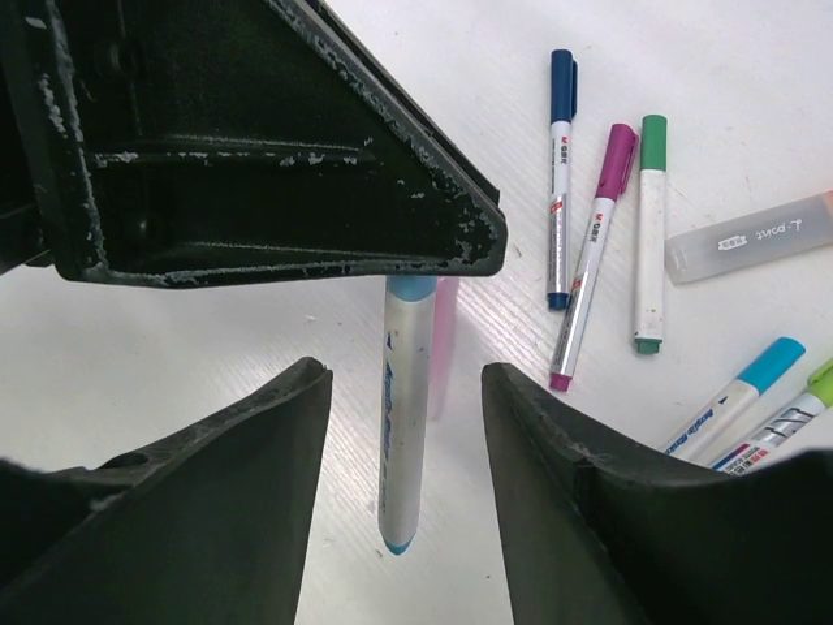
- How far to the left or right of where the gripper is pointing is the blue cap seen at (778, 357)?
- Seen from the wrist camera, the blue cap seen at (778, 357) is offset from the fingertips by 17.3 centimeters right.
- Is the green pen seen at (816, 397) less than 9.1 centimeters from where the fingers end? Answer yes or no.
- No.
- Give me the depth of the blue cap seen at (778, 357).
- From the lens, the blue cap seen at (778, 357) is about 23.5 centimeters away.
